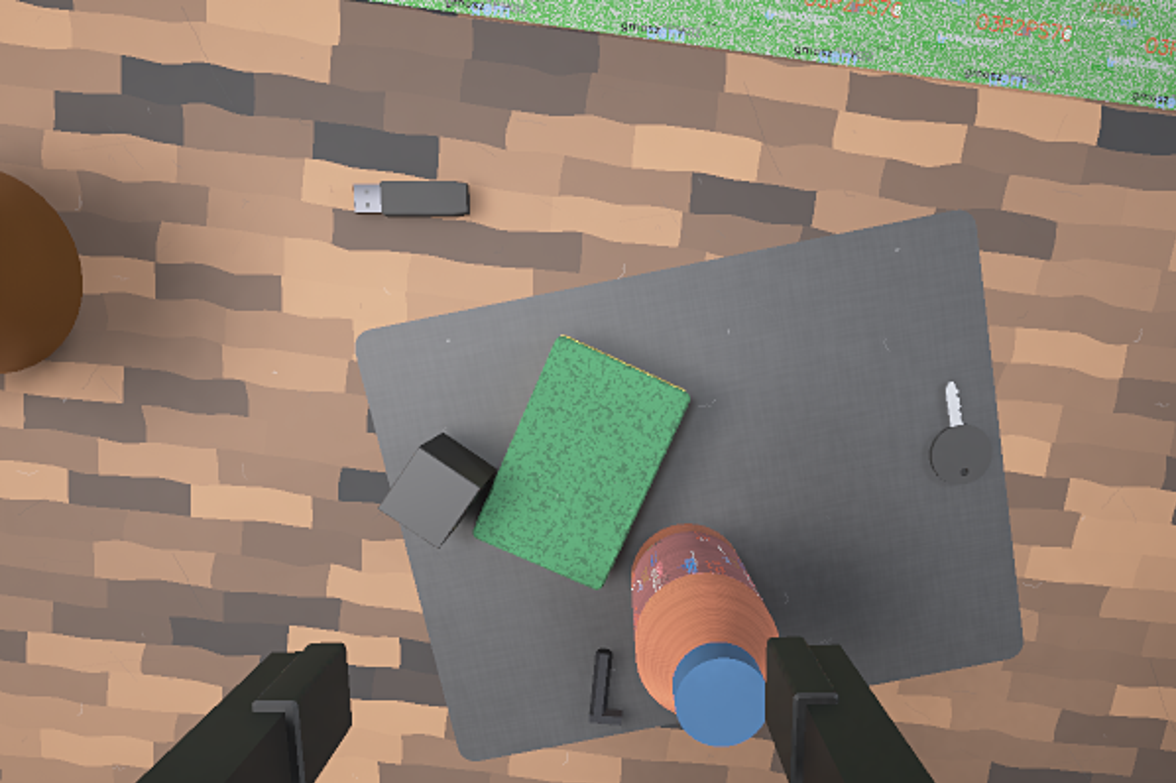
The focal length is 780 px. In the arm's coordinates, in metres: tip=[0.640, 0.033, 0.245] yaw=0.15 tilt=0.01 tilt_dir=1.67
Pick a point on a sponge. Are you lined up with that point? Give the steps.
Sponge: pixel (581, 463)
Where the gripper would land: (594, 463)
Offset right in the picture ~ -0.006 m
Offset up in the picture ~ 0.001 m
Picture right, in the arm's axes = (cos(yaw), sin(yaw)) = (cos(0.15), sin(0.15)) = (0.989, 0.149)
Picture up, in the arm's axes = (-sin(yaw), cos(yaw)) = (-0.149, 0.989)
Move = offset right * picture right + offset up * picture up = -0.006 * (0.989, 0.149) + 0.001 * (-0.149, 0.989) = (-0.006, 0.000) m
New position = tip + move = (0.640, 0.033) + (-0.006, 0.000) = (0.634, 0.033) m
Distance to move = sqrt((-0.006)**2 + 0.000**2) = 0.006 m
Lined up (within 0.02 m)? 0.006 < 0.02, so yes
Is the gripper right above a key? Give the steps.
Key: pixel (958, 445)
Where the gripper would land: (594, 463)
Offset right in the picture ~ 0.167 m
Offset up in the picture ~ 0.003 m
Picture right, in the arm's axes = (cos(yaw), sin(yaw)) = (cos(0.15), sin(0.15)) = (0.989, 0.149)
Picture up, in the arm's axes = (-sin(yaw), cos(yaw)) = (-0.149, 0.989)
Move = offset right * picture right + offset up * picture up = 0.167 * (0.989, 0.149) + 0.003 * (-0.149, 0.989) = (0.165, 0.028) m
New position = tip + move = (0.640, 0.033) + (0.165, 0.028) = (0.805, 0.061) m
Distance to move = sqrt(0.165**2 + 0.028**2) = 0.167 m
Lined up (within 0.02 m)? 0.167 >= 0.02, so no
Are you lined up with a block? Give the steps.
Block: pixel (437, 488)
Where the gripper would land: (594, 463)
Offset right in the picture ~ -0.063 m
Offset up in the picture ~ -0.006 m
Picture right, in the arm's axes = (cos(yaw), sin(yaw)) = (cos(0.15), sin(0.15)) = (0.989, 0.149)
Picture up, in the arm's axes = (-sin(yaw), cos(yaw)) = (-0.149, 0.989)
Move = offset right * picture right + offset up * picture up = -0.063 * (0.989, 0.149) + (-0.006) * (-0.149, 0.989) = (-0.061, -0.015) m
New position = tip + move = (0.640, 0.033) + (-0.061, -0.015) = (0.579, 0.018) m
Distance to move = sqrt((-0.061)**2 + (-0.015)**2) = 0.063 m
Lined up (within 0.02 m)? 0.063 >= 0.02, so no
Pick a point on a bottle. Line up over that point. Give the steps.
Bottle: pixel (701, 634)
Where the gripper would land: (594, 463)
Offset right in the picture ~ 0.038 m
Offset up in the picture ~ -0.044 m
Picture right, in the arm's axes = (cos(yaw), sin(yaw)) = (cos(0.15), sin(0.15)) = (0.989, 0.149)
Picture up, in the arm's axes = (-sin(yaw), cos(yaw)) = (-0.149, 0.989)
Move = offset right * picture right + offset up * picture up = 0.038 * (0.989, 0.149) + (-0.044) * (-0.149, 0.989) = (0.044, -0.038) m
New position = tip + move = (0.640, 0.033) + (0.044, -0.038) = (0.684, -0.005) m
Distance to move = sqrt(0.044**2 + (-0.038)**2) = 0.058 m
Lined up before moving (within 0.02 m)? 0.058 >= 0.02, so no
